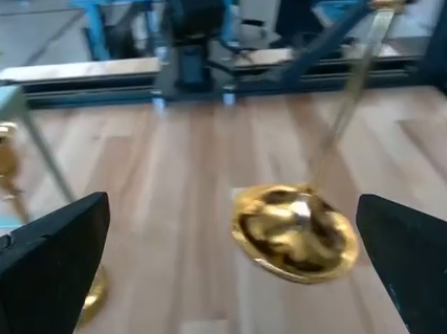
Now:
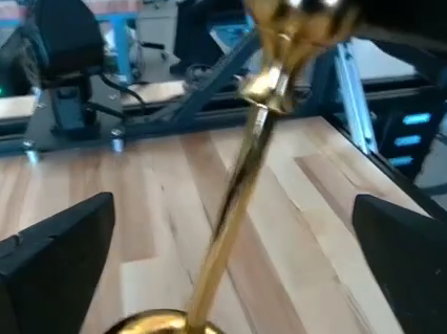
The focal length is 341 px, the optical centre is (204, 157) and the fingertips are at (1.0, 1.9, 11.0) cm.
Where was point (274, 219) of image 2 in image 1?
[370, 169]
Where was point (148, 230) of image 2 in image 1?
[254, 167]
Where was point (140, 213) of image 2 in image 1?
[247, 153]
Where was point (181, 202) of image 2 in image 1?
[283, 148]
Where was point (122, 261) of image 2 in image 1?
[231, 186]
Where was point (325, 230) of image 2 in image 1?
[422, 185]
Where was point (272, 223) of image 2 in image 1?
[368, 172]
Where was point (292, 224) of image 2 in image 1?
[388, 175]
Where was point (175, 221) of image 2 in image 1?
[278, 162]
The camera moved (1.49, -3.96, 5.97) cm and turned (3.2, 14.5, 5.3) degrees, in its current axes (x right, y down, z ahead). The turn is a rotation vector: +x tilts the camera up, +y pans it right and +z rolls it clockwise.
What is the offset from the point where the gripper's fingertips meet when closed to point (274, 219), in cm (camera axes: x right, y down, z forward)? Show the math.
Match in image 1: (370, 169)
Lens distortion: small
Corrected for the turn = (370, 169) rotated by (-3.2, -14.5, -5.3) degrees = (275, 176)
Shift in y = 176 - 219 = -43 px
Pixels from centre = 176 - 157 = 19 px
Depth = (focal length * move down - pixels from centre * move ahead) / shift = (341 * (-3.96) - 19 * 5.97) / (-43) = (-1350.36 - 113.43) / (-43) = -1463.79 / (-43) = 34.0 cm
Right of the camera = (x - centre x) * depth / focal length = (274 - 204) * 34.0 / 341 = 7.0 cm
Down from the camera = (y - centre y) * depth / focal length = (219 - 157) * 34.0 / 341 = 6.2 cm
Offset = (right, down, depth) - fingertips = (7.0, 6.2, 34.0) - (1.0, 1.9, 11.0) = (6.0, 4.3, 23.0) cm
Between the fingers? no
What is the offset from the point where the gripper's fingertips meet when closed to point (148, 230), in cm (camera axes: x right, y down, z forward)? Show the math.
Match in image 1: (254, 167)
Lens distortion: small
Corrected for the turn = (254, 167) rotated by (-3.2, -14.5, -5.3) degrees = (169, 185)
Shift in y = 185 - 230 = -45 px
Pixels from centre = 185 - 157 = 28 px
Depth = (focal length * move down - pixels from centre * move ahead) / shift = (341 * (-3.96) - 28 * 5.97) / (-45) = (-1350.36 - 167.16) / (-45) = -1517.52 / (-45) = 33.7 cm
Right of the camera = (x - centre x) * depth / focal length = (148 - 204) * 33.7 / 341 = -5.5 cm
Down from the camera = (y - centre y) * depth / focal length = (230 - 157) * 33.7 / 341 = 7.2 cm
Offset = (right, down, depth) - fingertips = (-5.5, 7.2, 33.7) - (1.0, 1.9, 11.0) = (-6.5, 5.3, 22.7) cm
Between the fingers? no
